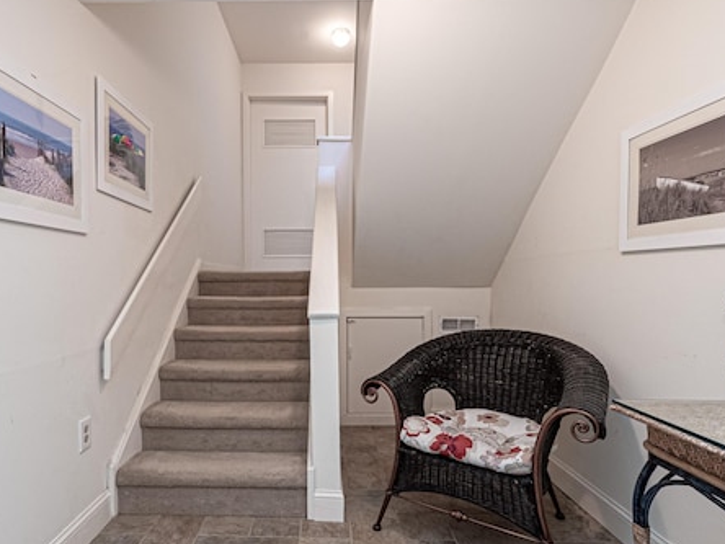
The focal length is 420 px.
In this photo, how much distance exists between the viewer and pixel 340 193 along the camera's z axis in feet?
10.8

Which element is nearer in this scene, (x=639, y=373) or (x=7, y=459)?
(x=7, y=459)

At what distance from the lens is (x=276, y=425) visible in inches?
81.0

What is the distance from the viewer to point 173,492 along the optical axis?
186cm

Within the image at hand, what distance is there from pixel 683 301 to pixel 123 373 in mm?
2342

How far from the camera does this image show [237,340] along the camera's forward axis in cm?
258

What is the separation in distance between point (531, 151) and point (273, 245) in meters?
2.89

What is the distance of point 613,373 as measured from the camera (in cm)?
171

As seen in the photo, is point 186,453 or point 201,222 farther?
point 201,222

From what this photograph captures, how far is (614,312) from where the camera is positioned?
172 cm

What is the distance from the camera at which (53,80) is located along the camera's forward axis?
5.12 feet

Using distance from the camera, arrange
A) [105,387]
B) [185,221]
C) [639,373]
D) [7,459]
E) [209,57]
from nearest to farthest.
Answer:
[7,459]
[639,373]
[105,387]
[185,221]
[209,57]

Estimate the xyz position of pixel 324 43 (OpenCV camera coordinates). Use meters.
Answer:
(-0.34, -2.08, 3.98)

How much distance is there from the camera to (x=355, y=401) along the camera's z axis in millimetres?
3120

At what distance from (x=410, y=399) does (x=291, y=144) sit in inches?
131

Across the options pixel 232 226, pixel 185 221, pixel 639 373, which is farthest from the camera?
pixel 232 226

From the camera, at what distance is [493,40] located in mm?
1828

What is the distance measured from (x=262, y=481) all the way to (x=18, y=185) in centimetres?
144

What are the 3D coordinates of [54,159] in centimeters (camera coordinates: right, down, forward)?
(-109, -39, 156)

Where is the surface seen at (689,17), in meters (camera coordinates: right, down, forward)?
(1.11, -0.86, 1.41)

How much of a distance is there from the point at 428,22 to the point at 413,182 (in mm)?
812

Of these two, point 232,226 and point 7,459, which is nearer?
point 7,459

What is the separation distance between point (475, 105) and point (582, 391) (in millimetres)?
1403
